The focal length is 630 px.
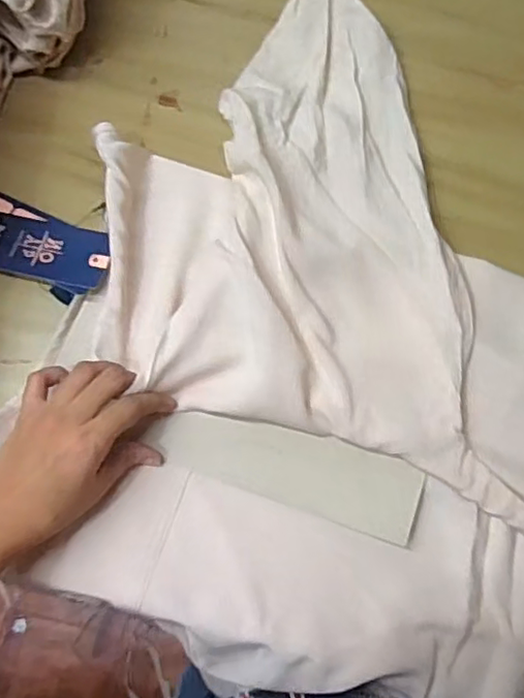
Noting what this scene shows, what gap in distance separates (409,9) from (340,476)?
35.8 centimetres

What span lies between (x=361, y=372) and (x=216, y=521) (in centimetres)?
13.4

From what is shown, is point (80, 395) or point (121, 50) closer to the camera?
point (80, 395)

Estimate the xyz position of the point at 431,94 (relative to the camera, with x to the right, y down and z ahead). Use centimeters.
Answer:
(12.9, -19.3, 47.4)

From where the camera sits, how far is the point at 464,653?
1.271 feet

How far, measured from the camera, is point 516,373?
40.7 cm

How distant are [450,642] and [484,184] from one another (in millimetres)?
314

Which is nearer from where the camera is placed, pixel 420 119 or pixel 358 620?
pixel 358 620

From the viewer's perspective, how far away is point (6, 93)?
476 millimetres

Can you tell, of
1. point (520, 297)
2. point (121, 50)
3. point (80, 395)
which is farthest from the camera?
point (121, 50)

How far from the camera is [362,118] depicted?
454 mm

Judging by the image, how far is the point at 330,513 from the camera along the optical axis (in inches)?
16.03

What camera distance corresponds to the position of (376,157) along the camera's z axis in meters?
0.448

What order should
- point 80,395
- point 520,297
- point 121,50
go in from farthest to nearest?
point 121,50, point 520,297, point 80,395

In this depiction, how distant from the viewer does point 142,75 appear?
19.03 inches

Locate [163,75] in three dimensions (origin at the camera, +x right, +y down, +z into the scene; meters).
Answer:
(-0.074, -0.209, 0.484)

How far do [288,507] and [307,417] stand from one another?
6.1 cm

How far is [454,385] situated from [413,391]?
1.01 inches

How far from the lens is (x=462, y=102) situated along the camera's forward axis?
0.472m

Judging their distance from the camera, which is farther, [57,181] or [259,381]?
[57,181]

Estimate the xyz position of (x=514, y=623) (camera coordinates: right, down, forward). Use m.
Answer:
(0.156, 0.169, 0.388)

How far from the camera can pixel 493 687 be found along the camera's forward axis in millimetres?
382

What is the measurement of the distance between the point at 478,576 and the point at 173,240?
299mm
